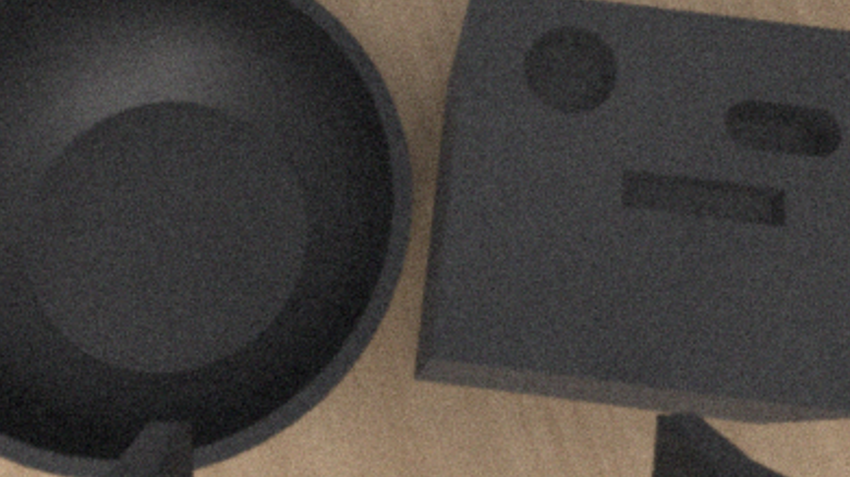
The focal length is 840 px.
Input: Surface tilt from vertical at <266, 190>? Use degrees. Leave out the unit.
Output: 90
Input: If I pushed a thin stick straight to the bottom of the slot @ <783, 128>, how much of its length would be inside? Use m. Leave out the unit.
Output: 0.01
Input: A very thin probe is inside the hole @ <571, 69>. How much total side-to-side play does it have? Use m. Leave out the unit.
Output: 0.02
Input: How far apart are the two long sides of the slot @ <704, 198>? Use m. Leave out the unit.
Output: 0.01
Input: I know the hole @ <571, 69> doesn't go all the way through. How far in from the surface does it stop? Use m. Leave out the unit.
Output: 0.01
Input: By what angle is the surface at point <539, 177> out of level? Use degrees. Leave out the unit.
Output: 0
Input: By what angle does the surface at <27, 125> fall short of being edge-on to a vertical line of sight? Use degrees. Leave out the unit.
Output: 49
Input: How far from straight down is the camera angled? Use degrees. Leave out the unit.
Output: 15
